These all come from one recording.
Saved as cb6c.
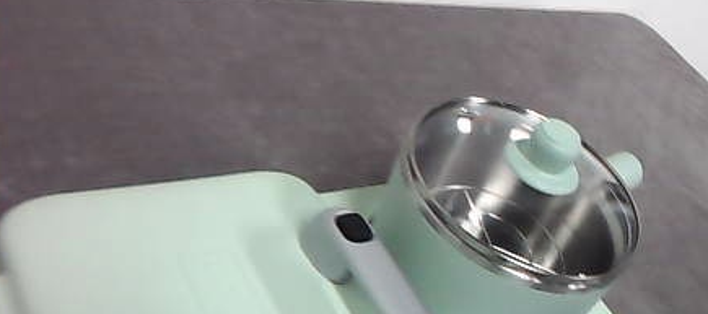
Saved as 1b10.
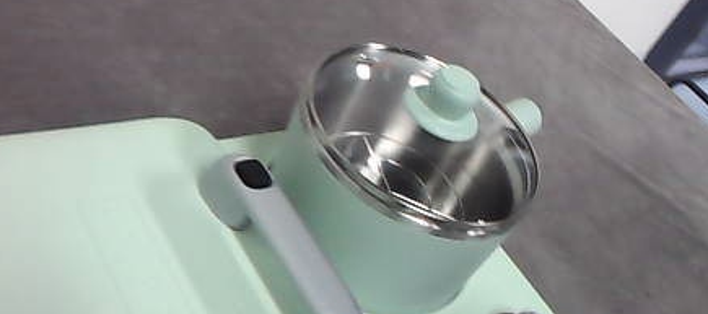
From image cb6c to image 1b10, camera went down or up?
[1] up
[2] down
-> 2
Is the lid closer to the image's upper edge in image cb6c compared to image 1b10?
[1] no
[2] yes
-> 1
